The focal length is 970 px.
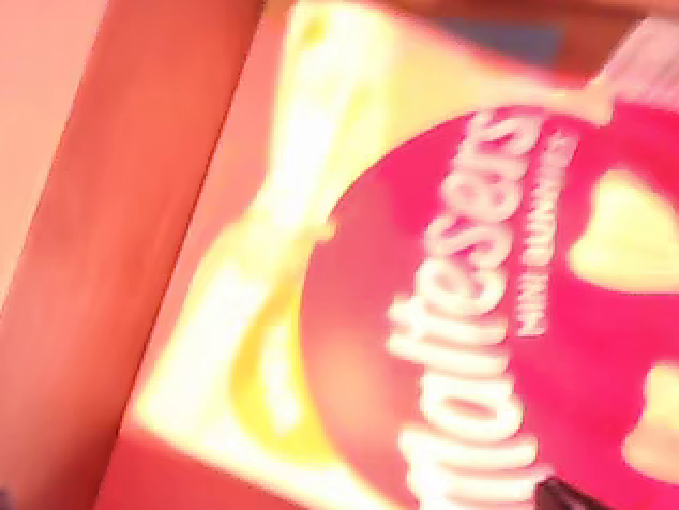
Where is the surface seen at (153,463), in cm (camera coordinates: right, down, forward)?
(-5.0, 5.6, 25.5)

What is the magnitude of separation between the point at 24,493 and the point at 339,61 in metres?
0.14

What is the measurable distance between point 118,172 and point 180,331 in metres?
0.05

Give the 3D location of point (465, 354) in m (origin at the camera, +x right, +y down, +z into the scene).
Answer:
(0.028, 0.022, 0.217)

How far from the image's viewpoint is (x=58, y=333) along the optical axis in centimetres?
22.9

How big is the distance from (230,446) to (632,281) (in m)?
0.10

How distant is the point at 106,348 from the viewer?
248mm

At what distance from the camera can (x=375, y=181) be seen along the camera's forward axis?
0.24m

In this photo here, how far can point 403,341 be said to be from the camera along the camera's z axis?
0.22 meters

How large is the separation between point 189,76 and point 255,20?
0.112ft

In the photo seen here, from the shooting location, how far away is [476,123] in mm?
231

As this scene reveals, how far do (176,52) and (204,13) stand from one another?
0.048 feet

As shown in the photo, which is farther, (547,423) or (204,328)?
(204,328)

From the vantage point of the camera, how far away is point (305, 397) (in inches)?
9.01

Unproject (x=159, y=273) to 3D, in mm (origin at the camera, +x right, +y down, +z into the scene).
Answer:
(-49, 5, 261)

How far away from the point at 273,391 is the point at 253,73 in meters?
0.09

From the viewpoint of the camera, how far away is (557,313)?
213 millimetres

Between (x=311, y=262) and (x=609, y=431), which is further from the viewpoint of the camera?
(x=311, y=262)

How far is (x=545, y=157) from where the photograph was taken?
223 millimetres

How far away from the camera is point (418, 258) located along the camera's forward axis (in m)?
0.23

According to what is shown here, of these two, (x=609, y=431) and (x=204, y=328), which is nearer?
(x=609, y=431)
